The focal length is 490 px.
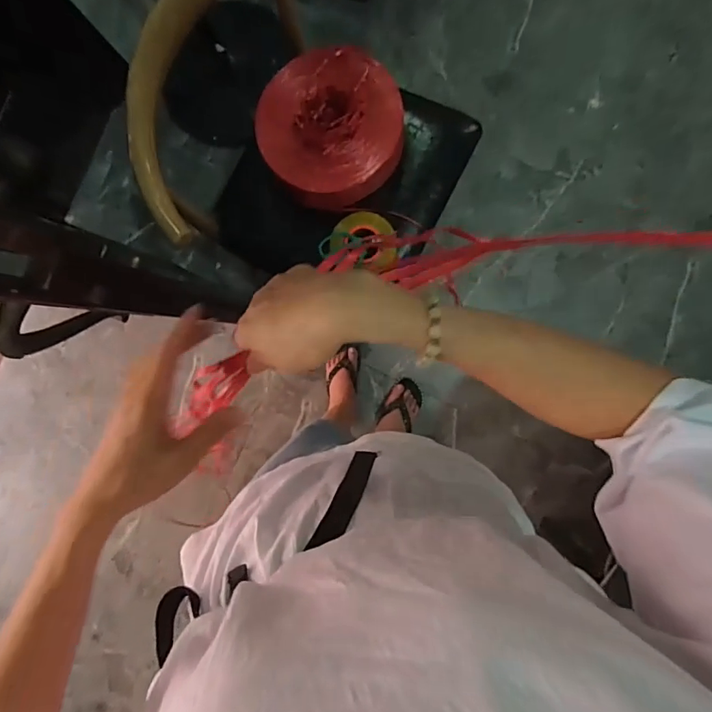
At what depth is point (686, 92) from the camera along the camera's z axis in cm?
123.5

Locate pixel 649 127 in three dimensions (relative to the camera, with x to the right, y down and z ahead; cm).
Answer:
(78.4, -61.5, 129.7)

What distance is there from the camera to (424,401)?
4.320 feet

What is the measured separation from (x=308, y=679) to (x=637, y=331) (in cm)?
136.3

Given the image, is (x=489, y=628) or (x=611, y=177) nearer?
(x=489, y=628)

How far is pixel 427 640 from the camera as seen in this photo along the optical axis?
0.220m

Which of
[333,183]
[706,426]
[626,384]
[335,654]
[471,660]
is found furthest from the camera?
[333,183]

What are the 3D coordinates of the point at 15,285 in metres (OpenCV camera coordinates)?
(-0.247, -0.051, 0.342)

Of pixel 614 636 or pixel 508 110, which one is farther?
pixel 508 110

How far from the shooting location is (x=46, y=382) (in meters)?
1.356

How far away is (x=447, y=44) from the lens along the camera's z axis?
4.292 ft

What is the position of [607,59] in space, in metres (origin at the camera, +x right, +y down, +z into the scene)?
(0.693, -0.820, 1.322)

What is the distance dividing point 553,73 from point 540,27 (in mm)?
140

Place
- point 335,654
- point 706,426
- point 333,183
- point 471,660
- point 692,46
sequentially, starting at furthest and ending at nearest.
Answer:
point 692,46 > point 333,183 > point 706,426 > point 335,654 > point 471,660

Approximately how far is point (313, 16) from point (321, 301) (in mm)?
1473

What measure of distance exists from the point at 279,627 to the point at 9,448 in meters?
1.453

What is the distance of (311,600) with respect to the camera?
0.927ft

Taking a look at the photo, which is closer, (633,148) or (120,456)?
(120,456)

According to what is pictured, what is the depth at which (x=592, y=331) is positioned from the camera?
134.2 cm

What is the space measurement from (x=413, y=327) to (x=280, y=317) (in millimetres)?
85

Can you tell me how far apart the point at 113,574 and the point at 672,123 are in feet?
6.333

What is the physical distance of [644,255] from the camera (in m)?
1.276

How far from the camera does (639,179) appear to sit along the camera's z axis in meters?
1.292
